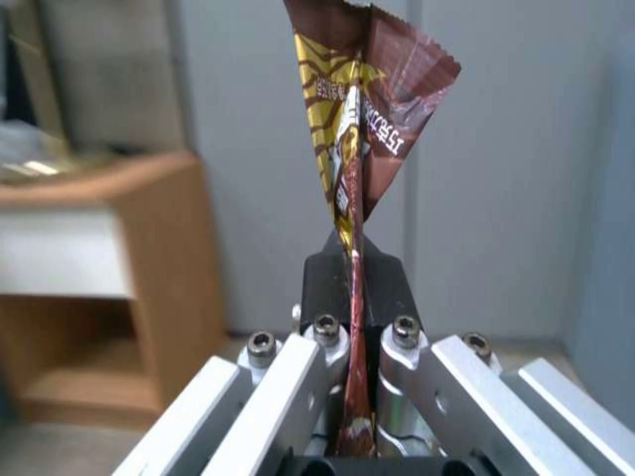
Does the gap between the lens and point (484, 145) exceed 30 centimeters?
yes
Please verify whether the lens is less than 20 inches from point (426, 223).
no
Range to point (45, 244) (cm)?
63.5 centimeters from the camera.
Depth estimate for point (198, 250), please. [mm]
780 millimeters or so.
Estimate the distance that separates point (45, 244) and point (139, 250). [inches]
roughly 8.4 inches
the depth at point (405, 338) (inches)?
3.6 inches or so.
